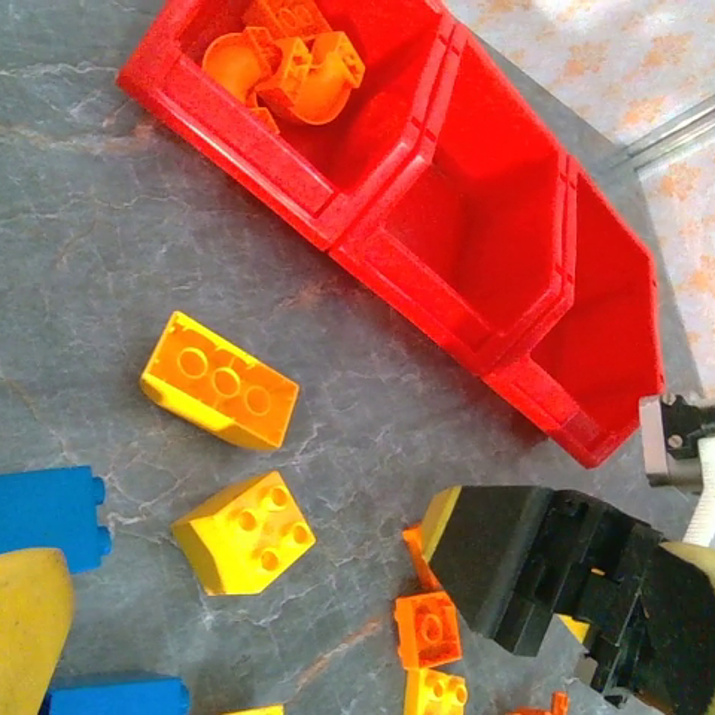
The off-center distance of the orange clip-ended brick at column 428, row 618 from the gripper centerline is 4 centimetres to the right.
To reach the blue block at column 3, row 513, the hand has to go left.
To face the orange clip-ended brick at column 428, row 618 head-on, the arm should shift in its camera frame down.
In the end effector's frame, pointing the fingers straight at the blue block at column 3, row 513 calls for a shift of 10 centimetres to the left and 4 centimetres down.
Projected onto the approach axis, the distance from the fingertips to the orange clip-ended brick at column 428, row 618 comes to 13 centimetres.
